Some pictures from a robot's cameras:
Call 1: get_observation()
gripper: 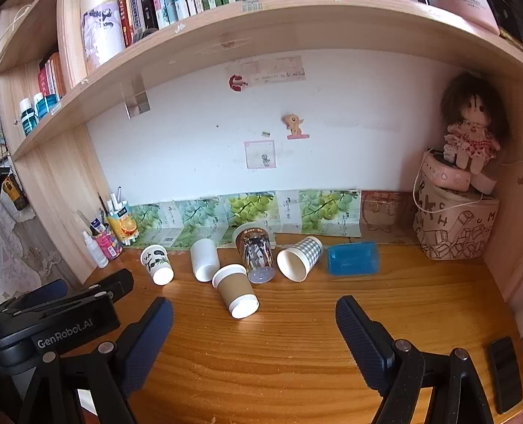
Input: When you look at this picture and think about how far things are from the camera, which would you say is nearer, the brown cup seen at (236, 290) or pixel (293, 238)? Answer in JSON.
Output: {"result": "brown cup seen at (236, 290)"}
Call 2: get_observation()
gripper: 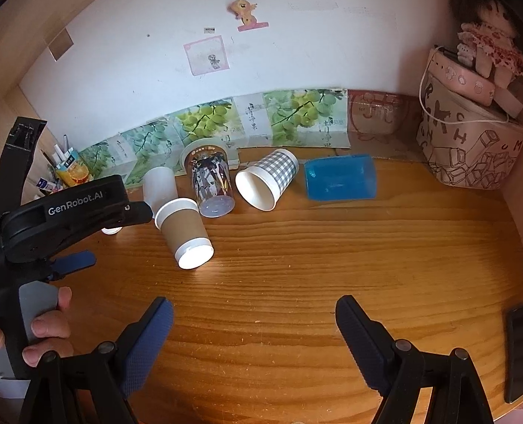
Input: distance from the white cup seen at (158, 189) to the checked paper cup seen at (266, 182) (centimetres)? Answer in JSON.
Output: {"result_cm": 19.5}
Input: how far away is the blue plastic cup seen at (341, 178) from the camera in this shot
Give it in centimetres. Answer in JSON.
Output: {"result_cm": 30.2}
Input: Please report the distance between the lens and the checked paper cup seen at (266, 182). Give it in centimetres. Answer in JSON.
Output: {"result_cm": 30.6}
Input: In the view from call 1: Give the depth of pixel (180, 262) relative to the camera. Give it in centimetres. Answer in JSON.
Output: {"result_cm": 56.6}
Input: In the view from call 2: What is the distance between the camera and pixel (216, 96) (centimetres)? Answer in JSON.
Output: {"result_cm": 40.7}
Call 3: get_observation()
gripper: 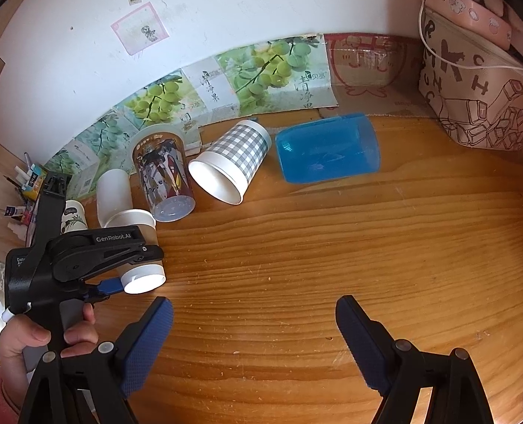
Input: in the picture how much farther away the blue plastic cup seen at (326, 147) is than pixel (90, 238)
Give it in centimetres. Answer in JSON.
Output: {"result_cm": 7.9}
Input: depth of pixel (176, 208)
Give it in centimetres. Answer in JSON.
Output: {"result_cm": 26.3}
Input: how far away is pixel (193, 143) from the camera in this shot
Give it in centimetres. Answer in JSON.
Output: {"result_cm": 34.7}
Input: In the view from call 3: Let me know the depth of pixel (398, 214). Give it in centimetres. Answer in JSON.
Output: {"result_cm": 21.2}
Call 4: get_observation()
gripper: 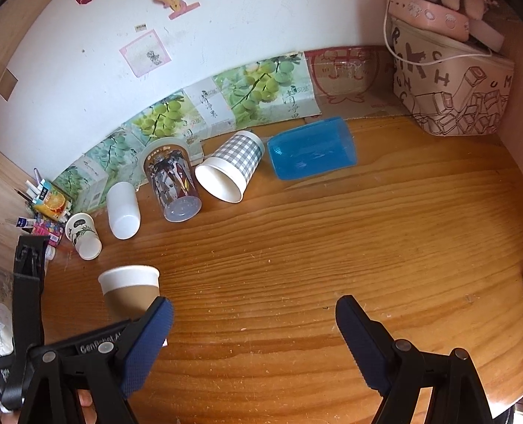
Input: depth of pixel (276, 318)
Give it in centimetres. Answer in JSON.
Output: {"result_cm": 22.1}
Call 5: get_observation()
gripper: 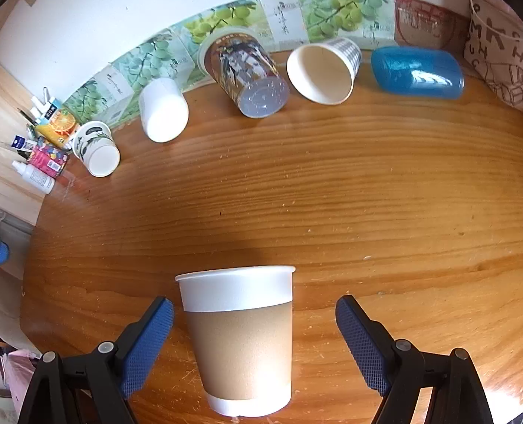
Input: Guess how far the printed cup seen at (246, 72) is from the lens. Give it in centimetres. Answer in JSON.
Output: {"result_cm": 19.3}
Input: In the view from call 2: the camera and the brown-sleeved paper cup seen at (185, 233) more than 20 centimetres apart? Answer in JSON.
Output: {"result": true}
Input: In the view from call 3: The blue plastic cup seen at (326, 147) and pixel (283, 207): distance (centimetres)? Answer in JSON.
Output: {"result_cm": 8.2}
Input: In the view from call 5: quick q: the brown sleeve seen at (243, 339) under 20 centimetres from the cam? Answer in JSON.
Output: {"result": true}
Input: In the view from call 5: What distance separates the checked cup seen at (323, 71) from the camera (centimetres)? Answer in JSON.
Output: {"result_cm": 20.4}
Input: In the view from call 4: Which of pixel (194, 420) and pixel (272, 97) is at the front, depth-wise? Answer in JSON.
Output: {"result": "pixel (194, 420)"}
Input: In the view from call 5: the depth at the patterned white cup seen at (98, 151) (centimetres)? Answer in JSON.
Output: {"result_cm": 25.0}
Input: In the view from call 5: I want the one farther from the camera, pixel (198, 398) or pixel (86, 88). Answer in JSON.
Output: {"result": "pixel (86, 88)"}
